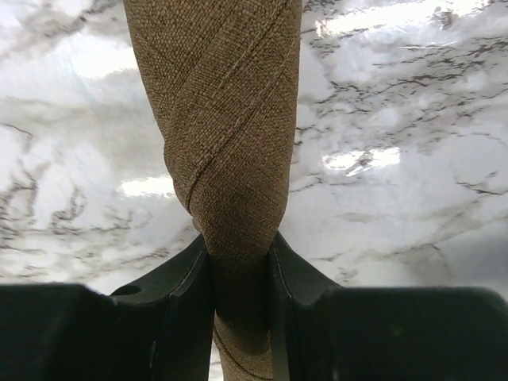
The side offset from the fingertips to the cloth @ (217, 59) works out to 0.4 centimetres to the left.
